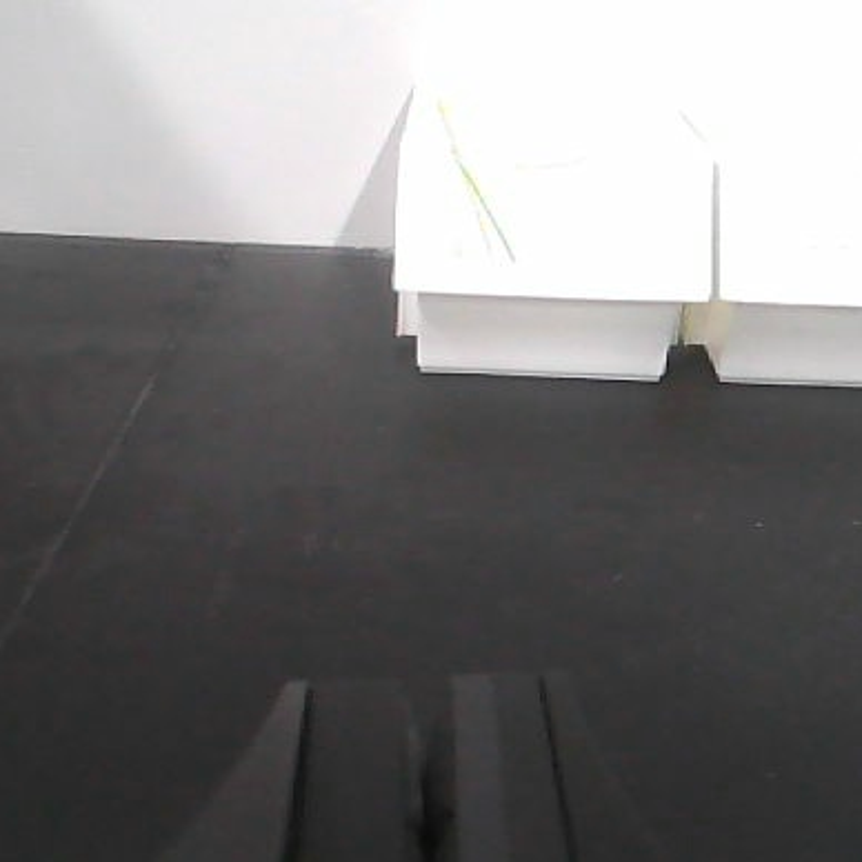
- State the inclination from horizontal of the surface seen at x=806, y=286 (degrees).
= 45
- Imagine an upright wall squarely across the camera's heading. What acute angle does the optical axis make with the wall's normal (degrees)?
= 28
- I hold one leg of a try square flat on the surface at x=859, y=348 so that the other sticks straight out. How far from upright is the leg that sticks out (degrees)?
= 76
